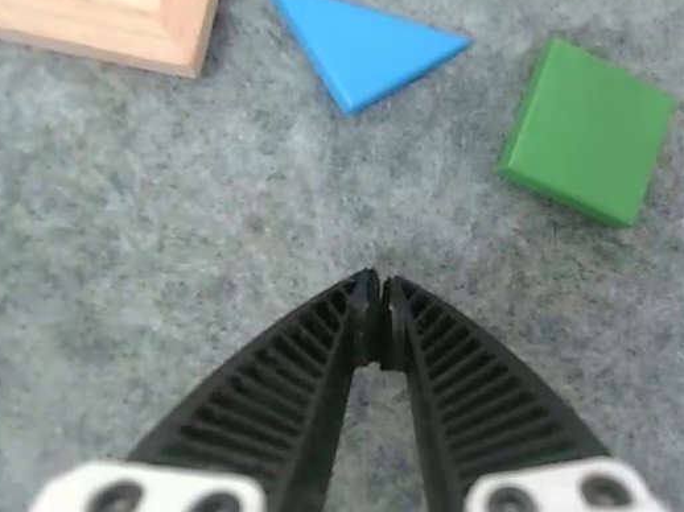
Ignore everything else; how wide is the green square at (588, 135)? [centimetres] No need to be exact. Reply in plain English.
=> The breadth of the green square at (588, 135) is about 4cm.
